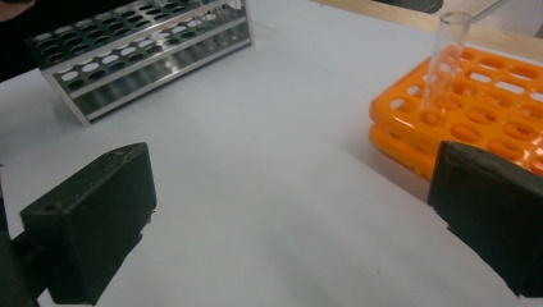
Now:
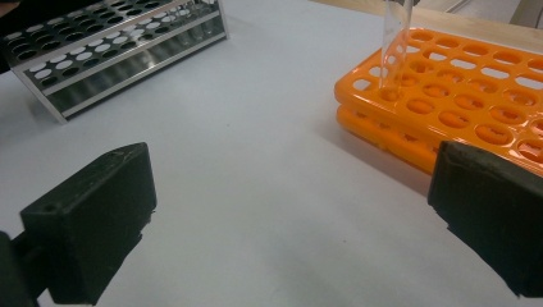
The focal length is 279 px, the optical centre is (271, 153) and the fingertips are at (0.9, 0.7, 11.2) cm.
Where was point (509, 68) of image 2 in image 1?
out of view
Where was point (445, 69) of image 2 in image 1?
[491, 93]
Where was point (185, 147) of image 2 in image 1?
[207, 157]
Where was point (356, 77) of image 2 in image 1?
[394, 96]
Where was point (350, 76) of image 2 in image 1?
[387, 94]
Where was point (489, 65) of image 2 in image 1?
[540, 90]
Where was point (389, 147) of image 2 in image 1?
[426, 173]
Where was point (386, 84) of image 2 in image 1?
[428, 106]
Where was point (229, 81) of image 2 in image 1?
[255, 90]
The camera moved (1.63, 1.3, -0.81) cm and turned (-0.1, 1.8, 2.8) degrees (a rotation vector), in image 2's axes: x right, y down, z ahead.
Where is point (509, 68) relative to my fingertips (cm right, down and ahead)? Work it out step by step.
Same point in image 1: out of view, so can't triangulate
Depth by eye: about 20.7 cm
Right of the camera: about 17.8 cm
Down from the camera: about -6.4 cm
Offset = (right, down, depth) - fingertips = (17.8, -6.4, 20.7) - (0.9, 0.7, 11.2) = (16.9, -7.1, 9.5) cm
Between the fingers? no
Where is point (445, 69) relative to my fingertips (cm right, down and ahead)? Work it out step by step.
Same point in image 1: (491, 93)
Lens distortion: small
With the camera's turn undone = (491, 93) rotated by (0.1, -1.8, -2.8) degrees = (474, 84)
Parallax in x = 474 - 445 = 29 px
Pixels from centre = 474 - 271 = 203 px
Depth = (focal length * move right - pixels from centre * move ahead) / parallax = (279 * 1.63 - 203 * (-0.81)) / 29 = (454.77 - (-164.43)) / 29 = 619.2 / 29 = 21.4 cm
Right of the camera = (x - centre x) * depth / focal length = (445 - 271) * 21.4 / 279 = 13.3 cm
Down from the camera = (y - centre y) * depth / focal length = (69 - 153) * 21.4 / 279 = -6.4 cm
Offset = (right, down, depth) - fingertips = (13.3, -6.4, 21.4) - (0.9, 0.7, 11.2) = (12.4, -7.1, 10.2) cm
Between the fingers? no
